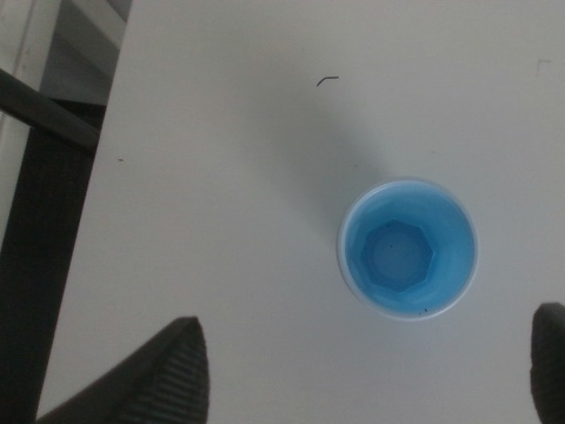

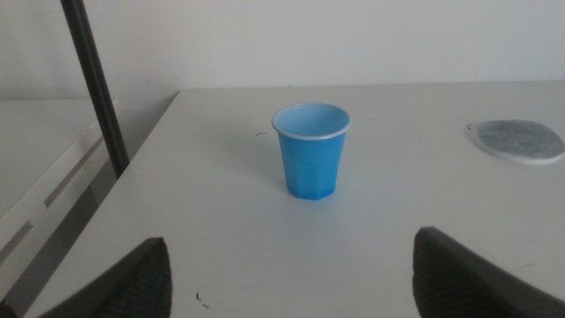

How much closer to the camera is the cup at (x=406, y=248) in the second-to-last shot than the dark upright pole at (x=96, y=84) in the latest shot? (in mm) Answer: 74 millimeters
